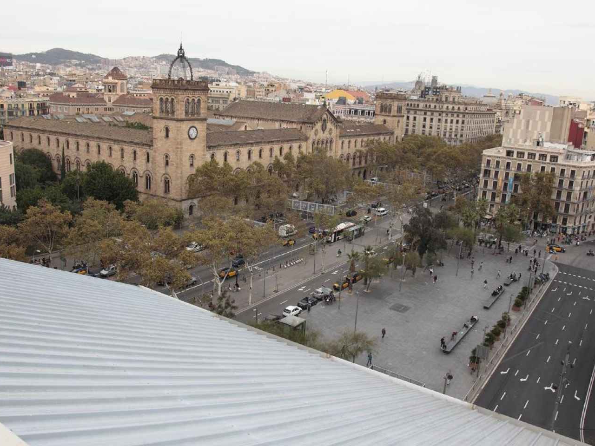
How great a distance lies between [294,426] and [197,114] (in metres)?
70.8

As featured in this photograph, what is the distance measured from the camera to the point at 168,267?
41.7 metres

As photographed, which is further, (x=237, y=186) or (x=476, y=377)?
(x=237, y=186)

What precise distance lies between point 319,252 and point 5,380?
199 feet

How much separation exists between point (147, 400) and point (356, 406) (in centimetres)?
677

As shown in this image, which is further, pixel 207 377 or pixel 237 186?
pixel 237 186

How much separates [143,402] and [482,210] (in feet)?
233

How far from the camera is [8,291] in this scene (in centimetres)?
1669

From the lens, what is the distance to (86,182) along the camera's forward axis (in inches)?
2873

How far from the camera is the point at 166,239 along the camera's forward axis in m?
44.9

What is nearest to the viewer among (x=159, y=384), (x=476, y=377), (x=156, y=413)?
(x=156, y=413)

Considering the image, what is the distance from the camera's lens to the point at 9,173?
61428mm

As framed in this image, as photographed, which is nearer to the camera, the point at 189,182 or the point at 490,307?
the point at 490,307

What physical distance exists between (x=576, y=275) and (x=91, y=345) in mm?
66453

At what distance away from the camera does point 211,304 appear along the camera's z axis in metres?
43.2

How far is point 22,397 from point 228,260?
54126 millimetres

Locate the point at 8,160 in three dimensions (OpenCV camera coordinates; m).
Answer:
(-33.41, -7.18, 60.90)

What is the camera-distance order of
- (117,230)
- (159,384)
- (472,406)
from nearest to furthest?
(159,384)
(472,406)
(117,230)

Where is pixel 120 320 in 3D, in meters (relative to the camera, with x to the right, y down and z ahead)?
(-5.87, 3.22, 17.50)

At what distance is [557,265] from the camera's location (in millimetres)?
69916

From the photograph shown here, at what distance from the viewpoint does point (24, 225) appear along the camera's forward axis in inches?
1924

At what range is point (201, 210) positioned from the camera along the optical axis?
7218 centimetres

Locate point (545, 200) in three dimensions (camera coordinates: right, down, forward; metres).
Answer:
(36.88, -3.35, 79.92)
